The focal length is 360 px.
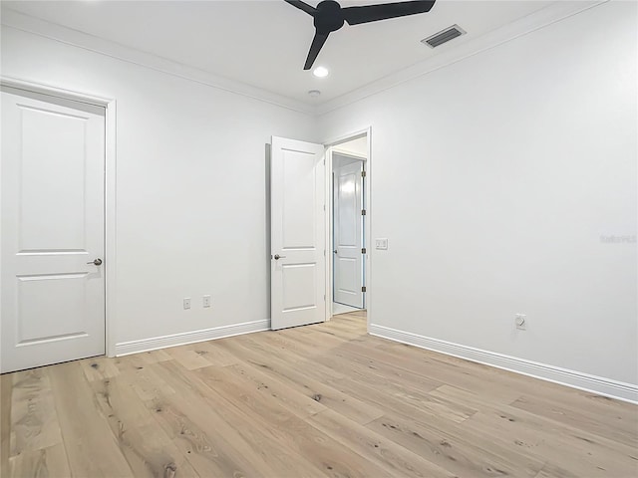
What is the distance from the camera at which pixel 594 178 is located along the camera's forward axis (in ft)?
8.20

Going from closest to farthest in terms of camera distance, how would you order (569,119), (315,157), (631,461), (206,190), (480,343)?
1. (631,461)
2. (569,119)
3. (480,343)
4. (206,190)
5. (315,157)

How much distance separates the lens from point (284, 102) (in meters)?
4.47

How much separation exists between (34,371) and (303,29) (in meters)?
3.55

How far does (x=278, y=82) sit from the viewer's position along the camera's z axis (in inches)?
159

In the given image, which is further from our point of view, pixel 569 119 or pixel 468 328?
pixel 468 328

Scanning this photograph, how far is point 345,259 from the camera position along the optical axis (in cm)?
605

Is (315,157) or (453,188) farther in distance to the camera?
(315,157)

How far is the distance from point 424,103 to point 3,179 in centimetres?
372

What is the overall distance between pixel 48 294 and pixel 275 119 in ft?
9.72

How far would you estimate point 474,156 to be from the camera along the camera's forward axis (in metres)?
3.17

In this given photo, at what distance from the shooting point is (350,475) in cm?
160

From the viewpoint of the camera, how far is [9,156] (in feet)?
9.32

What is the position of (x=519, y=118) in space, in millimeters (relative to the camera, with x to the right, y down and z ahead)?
(1614, -973, 2875)

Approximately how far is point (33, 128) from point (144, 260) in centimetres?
139

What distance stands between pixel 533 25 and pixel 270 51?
7.24ft

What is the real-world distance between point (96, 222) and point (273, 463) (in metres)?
2.65

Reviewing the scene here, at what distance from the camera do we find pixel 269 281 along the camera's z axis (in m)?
4.32

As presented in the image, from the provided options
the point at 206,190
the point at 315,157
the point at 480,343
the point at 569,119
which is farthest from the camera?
the point at 315,157

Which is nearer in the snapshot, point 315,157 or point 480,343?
point 480,343

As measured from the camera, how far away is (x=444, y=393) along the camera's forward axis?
246cm

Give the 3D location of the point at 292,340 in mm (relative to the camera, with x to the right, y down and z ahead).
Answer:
(-283, 1086, 3838)

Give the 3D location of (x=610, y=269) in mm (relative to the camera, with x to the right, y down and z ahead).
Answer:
(1974, 206, 2422)
